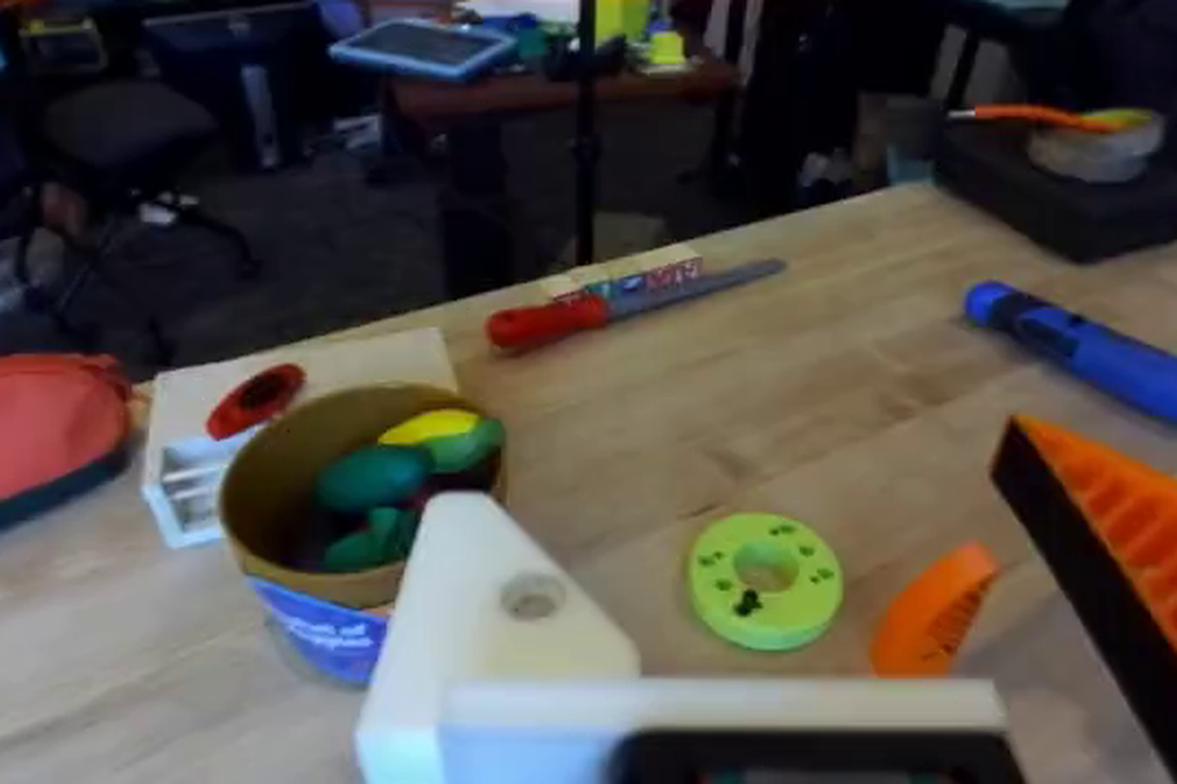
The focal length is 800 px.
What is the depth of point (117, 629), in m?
0.43
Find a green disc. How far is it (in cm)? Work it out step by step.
Position in the image: (765, 567)
Edge pixels: (690, 581), (842, 581)
Size in the image = 842 - 690 = 152 px
Actual size ≈ 8.6 cm
Distance from the camera = focal length × actual size / size in the image = 800 × 8.6 / 152 = 45.3 cm
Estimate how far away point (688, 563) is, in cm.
48.4
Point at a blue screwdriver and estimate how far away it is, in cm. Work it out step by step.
Position in the image: (1121, 365)
Edge pixels: (1091, 384), (1115, 331)
Size in the image = √((1115 - 1091)² + (384 - 331)²) = 58 px
Actual size ≈ 4.4 cm
Distance from the camera = focal length × actual size / size in the image = 800 × 4.4 / 58 = 60.7 cm
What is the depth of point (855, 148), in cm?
242.8
